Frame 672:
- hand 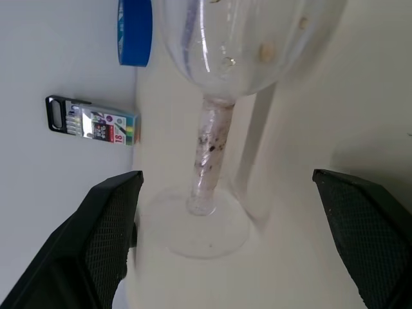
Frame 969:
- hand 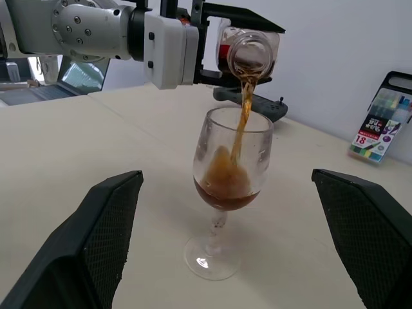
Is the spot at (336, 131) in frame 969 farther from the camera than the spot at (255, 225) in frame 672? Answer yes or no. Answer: yes
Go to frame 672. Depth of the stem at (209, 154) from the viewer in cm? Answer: 13.5 cm
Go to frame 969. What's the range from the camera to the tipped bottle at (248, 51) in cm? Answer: 22.9 cm
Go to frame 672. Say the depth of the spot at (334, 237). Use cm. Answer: 8.6 cm
